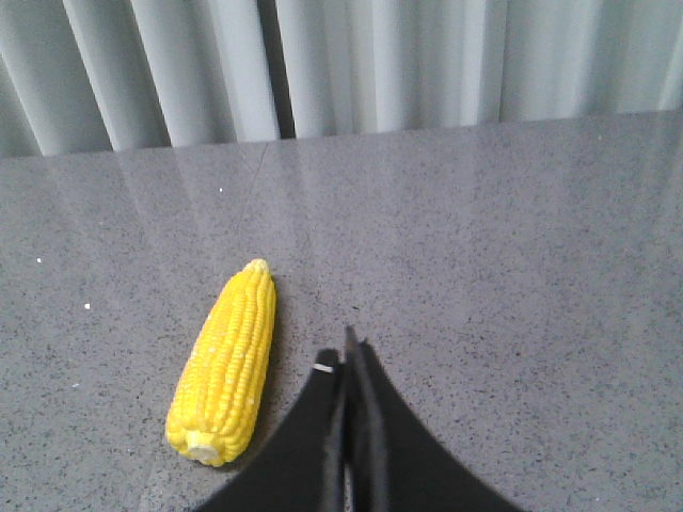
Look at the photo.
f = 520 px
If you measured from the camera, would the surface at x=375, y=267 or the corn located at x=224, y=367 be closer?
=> Should be the corn located at x=224, y=367.
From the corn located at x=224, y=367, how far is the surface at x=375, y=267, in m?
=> About 0.185 meters.
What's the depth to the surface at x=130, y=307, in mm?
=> It's roughly 448 millimeters from the lens.
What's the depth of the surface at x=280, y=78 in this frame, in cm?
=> It's about 70.3 centimeters away.
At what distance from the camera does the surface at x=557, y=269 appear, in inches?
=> Its depth is about 17.4 inches.
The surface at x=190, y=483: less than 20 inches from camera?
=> Yes.
